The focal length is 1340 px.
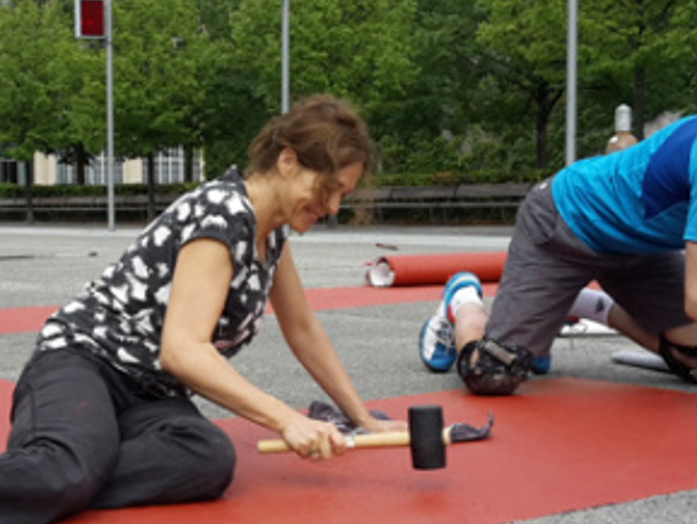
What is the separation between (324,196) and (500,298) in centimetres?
219

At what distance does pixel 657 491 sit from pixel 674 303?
6.35 feet

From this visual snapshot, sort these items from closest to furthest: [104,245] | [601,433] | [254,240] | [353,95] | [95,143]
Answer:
[254,240]
[601,433]
[104,245]
[353,95]
[95,143]

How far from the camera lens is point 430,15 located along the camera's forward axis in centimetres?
3351

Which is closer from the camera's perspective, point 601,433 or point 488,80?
point 601,433

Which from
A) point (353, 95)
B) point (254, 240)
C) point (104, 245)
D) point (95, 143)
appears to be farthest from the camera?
point (95, 143)

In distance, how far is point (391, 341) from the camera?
318 inches

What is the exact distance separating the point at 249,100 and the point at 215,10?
4744 millimetres

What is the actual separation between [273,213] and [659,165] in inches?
72.9

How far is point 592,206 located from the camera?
18.0ft

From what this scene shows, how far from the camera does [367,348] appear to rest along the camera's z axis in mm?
7711

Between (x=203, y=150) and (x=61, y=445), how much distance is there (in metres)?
35.2

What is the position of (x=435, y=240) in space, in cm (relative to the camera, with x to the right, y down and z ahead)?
(145, -36, 2263)

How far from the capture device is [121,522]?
3.57 m

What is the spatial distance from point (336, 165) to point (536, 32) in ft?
82.0

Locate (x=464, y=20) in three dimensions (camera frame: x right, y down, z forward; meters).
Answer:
(2.74, -5.72, 32.08)

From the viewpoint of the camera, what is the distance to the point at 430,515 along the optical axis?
12.1ft

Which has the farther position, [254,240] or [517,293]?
[517,293]

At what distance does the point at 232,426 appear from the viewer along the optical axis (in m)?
5.13

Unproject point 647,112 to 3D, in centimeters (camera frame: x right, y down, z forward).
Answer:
(718, -360, 3289)

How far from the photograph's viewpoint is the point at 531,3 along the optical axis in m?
28.6

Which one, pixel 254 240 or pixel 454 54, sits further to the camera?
pixel 454 54

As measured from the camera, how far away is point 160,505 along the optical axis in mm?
3767
